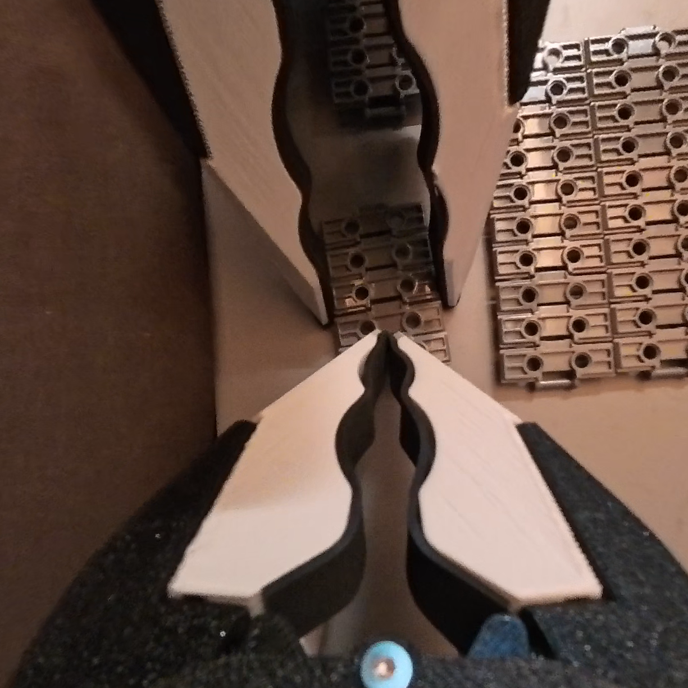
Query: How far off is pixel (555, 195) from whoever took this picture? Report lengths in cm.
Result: 15.6 centimetres
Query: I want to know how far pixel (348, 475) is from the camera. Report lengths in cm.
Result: 8.1 centimetres
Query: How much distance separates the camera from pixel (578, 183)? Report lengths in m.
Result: 0.155 metres
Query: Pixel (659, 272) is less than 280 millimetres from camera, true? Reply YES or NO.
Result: YES
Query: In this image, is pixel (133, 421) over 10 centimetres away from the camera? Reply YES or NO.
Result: YES
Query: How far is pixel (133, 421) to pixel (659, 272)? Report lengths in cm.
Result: 18.8 centimetres
